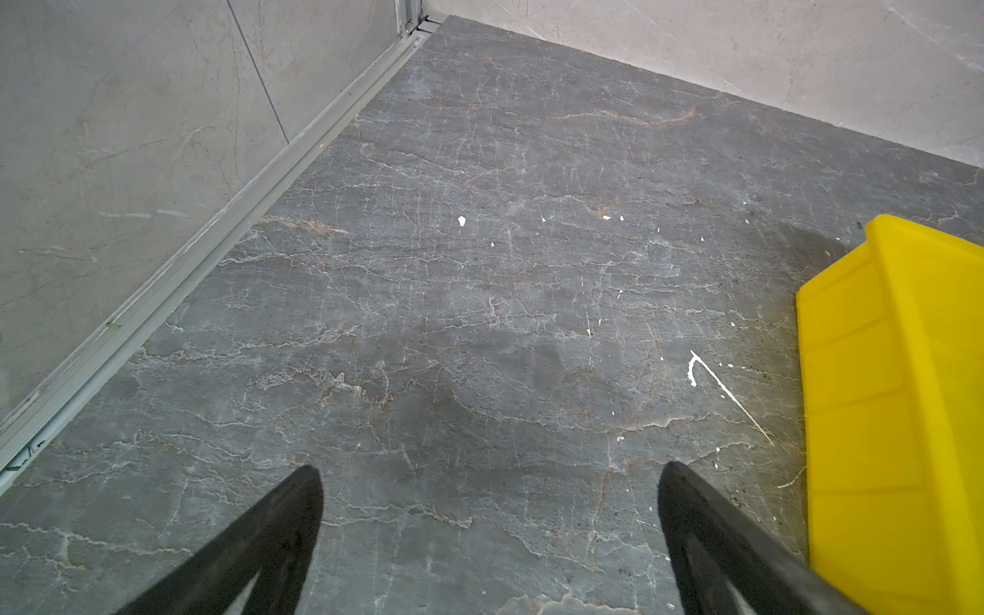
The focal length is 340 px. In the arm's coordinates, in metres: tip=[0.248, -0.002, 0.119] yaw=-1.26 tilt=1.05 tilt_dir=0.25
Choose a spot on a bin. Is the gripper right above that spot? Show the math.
Bin: at (895, 398)
Going straight down, the gripper lands at: (468, 519)
Gap right in the image ≈ 0.213 m
Gap up in the image ≈ 0.044 m
Image right, in the arm's axes = (cos(yaw), sin(yaw)) = (cos(-1.26), sin(-1.26)) = (0.306, -0.952)
Image up, in the arm's axes = (-sin(yaw), cos(yaw)) = (0.952, 0.306)
Move = gap right × image right + gap up × image up = 0.213 × (0.306, -0.952) + 0.044 × (0.952, 0.306) = (0.107, -0.189) m
New position = tip + move = (0.248, -0.002) + (0.107, -0.189) = (0.355, -0.191) m
Distance to move = √(0.107² + (-0.189)²) = 0.217 m
Lined up (within 0.02 m)? 0.217 ≥ 0.02, so no
